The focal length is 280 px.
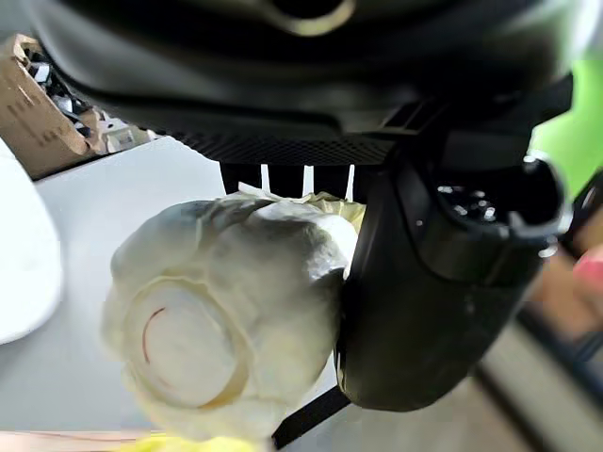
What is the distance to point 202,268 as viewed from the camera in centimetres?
6.7

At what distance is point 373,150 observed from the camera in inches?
2.72

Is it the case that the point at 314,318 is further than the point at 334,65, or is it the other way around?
the point at 314,318

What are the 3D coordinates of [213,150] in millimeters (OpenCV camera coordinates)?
(-29, -24, 78)

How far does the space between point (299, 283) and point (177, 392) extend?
0.146ft

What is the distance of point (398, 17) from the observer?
0.123 ft

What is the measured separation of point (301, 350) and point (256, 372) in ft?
0.039

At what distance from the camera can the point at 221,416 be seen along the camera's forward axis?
0.072 meters

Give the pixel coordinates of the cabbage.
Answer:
(221, 310)

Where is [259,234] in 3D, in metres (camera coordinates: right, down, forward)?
(-0.014, -0.001, 0.072)

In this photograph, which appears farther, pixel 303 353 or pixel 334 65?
pixel 303 353

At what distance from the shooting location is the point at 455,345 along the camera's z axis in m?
0.061

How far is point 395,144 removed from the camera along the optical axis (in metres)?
0.059

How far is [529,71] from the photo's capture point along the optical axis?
0.141 ft

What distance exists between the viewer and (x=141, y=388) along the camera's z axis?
0.264ft

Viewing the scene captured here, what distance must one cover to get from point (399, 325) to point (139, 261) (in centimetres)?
6.4
